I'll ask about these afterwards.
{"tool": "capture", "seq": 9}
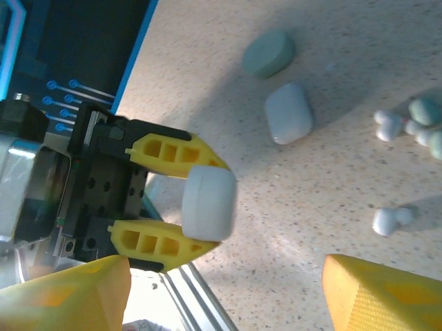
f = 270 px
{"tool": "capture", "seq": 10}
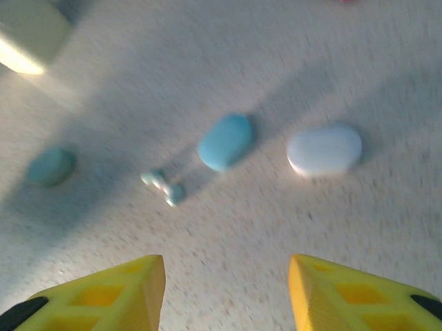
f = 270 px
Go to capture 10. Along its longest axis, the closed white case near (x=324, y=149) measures 0.059 m.
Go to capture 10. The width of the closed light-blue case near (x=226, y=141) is 0.059 m.
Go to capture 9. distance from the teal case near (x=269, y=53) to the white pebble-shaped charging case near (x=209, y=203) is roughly 0.211 m
